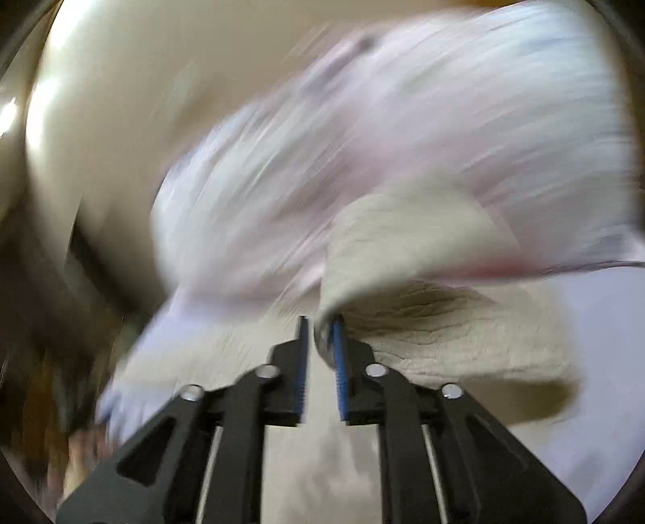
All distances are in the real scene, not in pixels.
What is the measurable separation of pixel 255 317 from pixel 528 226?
41.8cm

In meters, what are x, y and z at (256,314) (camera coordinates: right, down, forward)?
(-0.107, 0.084, 0.402)

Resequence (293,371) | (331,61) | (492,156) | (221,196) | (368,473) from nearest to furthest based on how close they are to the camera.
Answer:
(293,371)
(368,473)
(492,156)
(331,61)
(221,196)

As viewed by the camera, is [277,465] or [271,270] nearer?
[277,465]

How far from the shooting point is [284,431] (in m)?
0.217

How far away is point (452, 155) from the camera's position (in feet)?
0.723

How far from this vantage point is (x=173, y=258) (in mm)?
461

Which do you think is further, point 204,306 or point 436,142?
point 204,306

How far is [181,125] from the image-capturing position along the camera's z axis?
45.0 cm

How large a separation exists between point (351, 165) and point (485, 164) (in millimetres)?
173

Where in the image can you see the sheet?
(605, 343)

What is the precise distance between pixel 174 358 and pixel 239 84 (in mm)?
549

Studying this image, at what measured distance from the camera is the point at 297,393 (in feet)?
0.237

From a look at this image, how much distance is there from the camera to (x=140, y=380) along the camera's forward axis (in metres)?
0.382

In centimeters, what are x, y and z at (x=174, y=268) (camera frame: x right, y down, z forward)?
(-31.3, 1.0, 47.1)

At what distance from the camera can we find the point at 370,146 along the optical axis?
10.87 inches

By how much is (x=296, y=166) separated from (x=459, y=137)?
218 millimetres

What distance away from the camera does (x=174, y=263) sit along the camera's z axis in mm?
464

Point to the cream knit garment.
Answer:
(423, 323)
